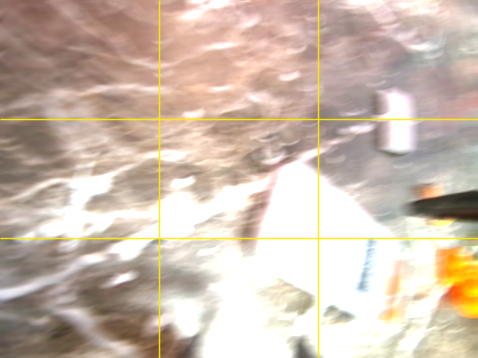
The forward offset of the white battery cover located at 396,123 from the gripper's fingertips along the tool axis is 15.3 centimetres.
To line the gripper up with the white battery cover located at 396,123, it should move 13.3 centimetres to the right and 5.6 centimetres up.
